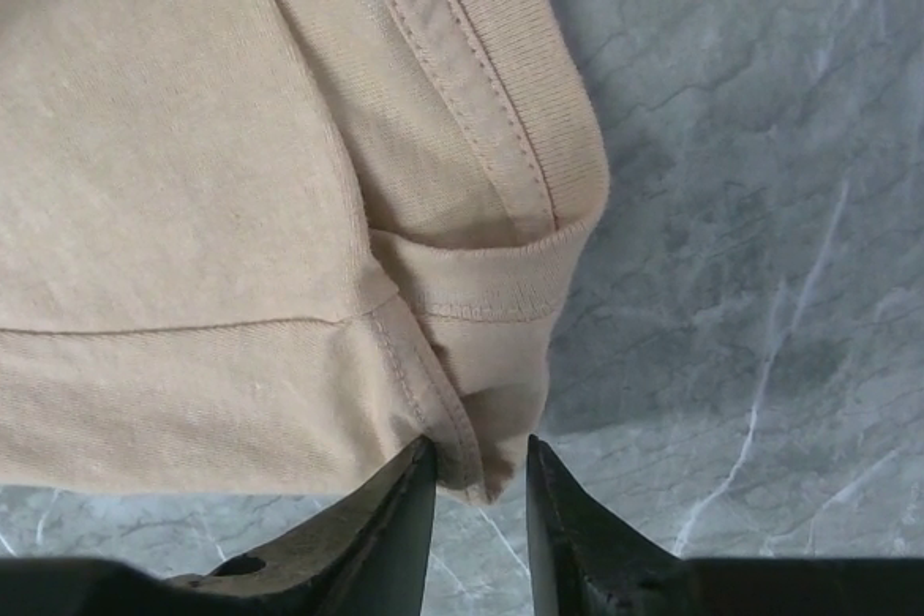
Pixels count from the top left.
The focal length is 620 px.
1. How long is a straight line from the fingertips to the tan cloth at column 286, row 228?
66 mm.
